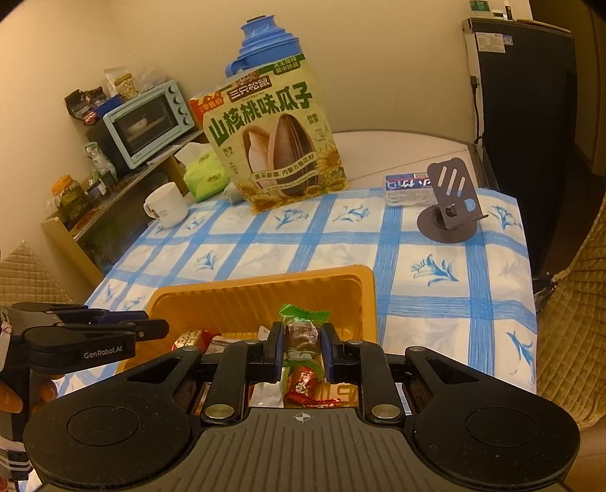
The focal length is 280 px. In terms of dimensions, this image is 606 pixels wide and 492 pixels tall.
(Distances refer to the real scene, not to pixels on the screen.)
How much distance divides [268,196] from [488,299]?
1.291 feet

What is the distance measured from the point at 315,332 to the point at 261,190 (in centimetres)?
40.5

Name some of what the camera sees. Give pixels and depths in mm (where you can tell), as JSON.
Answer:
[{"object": "blue thermos", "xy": [261, 45], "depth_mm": 399}, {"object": "small green-wrapped snack", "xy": [303, 316]}, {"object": "tray", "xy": [265, 288], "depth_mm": 288}]

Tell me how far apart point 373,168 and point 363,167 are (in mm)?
24

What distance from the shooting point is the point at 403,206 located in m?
0.412

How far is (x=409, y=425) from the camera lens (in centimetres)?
5.3

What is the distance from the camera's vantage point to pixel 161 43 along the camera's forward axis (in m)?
0.965

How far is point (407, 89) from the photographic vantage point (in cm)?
84.2

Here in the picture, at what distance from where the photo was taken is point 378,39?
0.740m

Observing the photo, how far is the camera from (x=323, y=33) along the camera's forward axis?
0.792m

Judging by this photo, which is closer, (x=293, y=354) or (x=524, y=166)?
(x=293, y=354)

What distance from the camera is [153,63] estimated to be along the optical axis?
1058 mm

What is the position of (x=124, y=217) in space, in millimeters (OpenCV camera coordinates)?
(-950, -237, 1293)

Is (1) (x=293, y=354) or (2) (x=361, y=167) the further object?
(2) (x=361, y=167)

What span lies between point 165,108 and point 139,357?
1.305m

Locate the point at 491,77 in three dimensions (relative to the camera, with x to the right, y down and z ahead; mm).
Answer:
(463, -451, 465)

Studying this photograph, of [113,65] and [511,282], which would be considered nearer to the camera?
[511,282]

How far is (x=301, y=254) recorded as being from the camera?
1.321 feet
